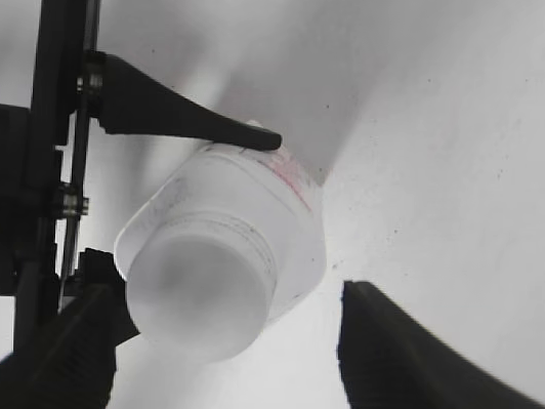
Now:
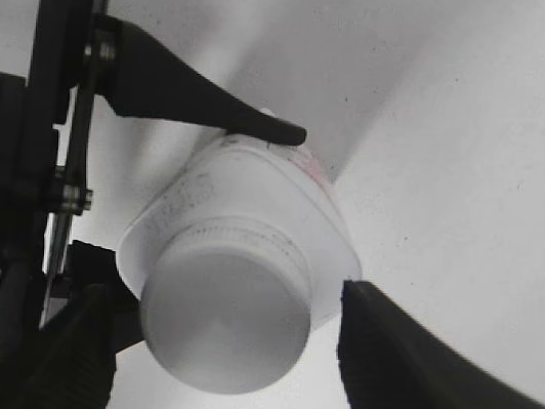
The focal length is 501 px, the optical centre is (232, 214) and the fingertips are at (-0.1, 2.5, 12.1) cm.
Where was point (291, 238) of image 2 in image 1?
[253, 227]
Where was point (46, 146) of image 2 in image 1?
[48, 163]
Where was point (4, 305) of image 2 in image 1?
[21, 302]
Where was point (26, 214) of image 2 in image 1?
[32, 220]
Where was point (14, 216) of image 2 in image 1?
[23, 222]
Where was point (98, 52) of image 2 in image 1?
[88, 82]
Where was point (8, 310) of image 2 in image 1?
[25, 305]
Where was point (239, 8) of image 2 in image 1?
[223, 33]
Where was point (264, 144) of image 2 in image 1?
[239, 150]
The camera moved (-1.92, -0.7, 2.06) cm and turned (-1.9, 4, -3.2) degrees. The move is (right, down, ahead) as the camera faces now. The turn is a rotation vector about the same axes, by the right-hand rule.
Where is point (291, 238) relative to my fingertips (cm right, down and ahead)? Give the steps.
Match in image 1: (253, 227)
Lens distortion: small
Corrected for the turn = (253, 227) rotated by (1.9, -4, 3.2) degrees = (218, 211)
Disparity in x = 218 - 291 = -73 px
Pixels from centre = 218 - 232 = -14 px
Depth = (focal length × move right - pixels from centre × move ahead) / disparity = (501 × (-1.92) - (-14) × 2.06) / (-73) = (-961.92 - (-28.84)) / (-73) = -933.08 / (-73) = 12.8 cm
Right of the camera = (x - centre x) × depth / focal length = (291 - 232) × 12.8 / 501 = 1.5 cm
Down from the camera = (y - centre y) × depth / focal length = (238 - 214) × 12.8 / 501 = 0.6 cm
From the fingertips = (right, down, depth) - fingertips = (1.5, 0.6, 12.8) - (-0.1, 2.5, 12.1) = (1.6, -1.9, 0.7) cm
Would the fingertips close on that exact spot? maybe
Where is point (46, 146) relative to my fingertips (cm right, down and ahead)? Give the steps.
Match in image 1: (48, 163)
Lens distortion: small
Corrected for the turn = (48, 163) rotated by (1.9, -4, 3.2) degrees = (10, 133)
Disparity in x = 10 - 46 = -36 px
Pixels from centre = 10 - 232 = -222 px
Depth = (focal length × move right - pixels from centre × move ahead) / disparity = (501 × (-1.92) - (-222) × 2.06) / (-36) = (-961.92 - (-457.32)) / (-36) = -504.6 / (-36) = 14.0 cm
Right of the camera = (x - centre x) × depth / focal length = (46 - 232) × 14.0 / 501 = -5.2 cm
Down from the camera = (y - centre y) × depth / focal length = (146 - 214) × 14.0 / 501 = -1.9 cm
From the fingertips = (right, down, depth) - fingertips = (-5.2, -1.9, 14.0) - (-0.1, 2.5, 12.1) = (-5.1, -4.4, 1.9) cm
Would the fingertips close on that exact spot? no
